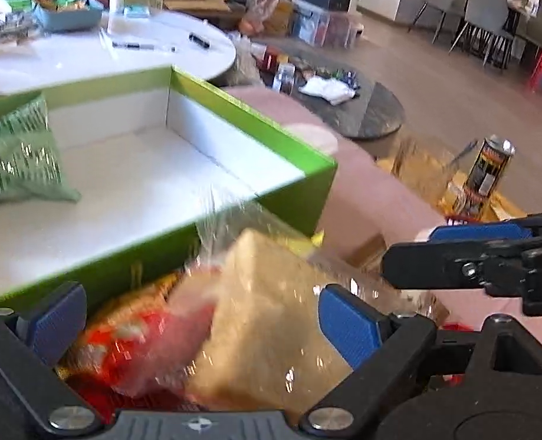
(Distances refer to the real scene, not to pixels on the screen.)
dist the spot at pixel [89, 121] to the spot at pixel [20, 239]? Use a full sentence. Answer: The segment joining the spot at pixel [89, 121] and the spot at pixel [20, 239] has a length of 5.6 in.
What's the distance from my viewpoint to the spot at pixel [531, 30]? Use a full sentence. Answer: From the look of it, the spot at pixel [531, 30] is 170.2 in from the camera.
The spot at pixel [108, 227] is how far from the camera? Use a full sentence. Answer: From where the picture was taken, the spot at pixel [108, 227] is about 12.1 in away.
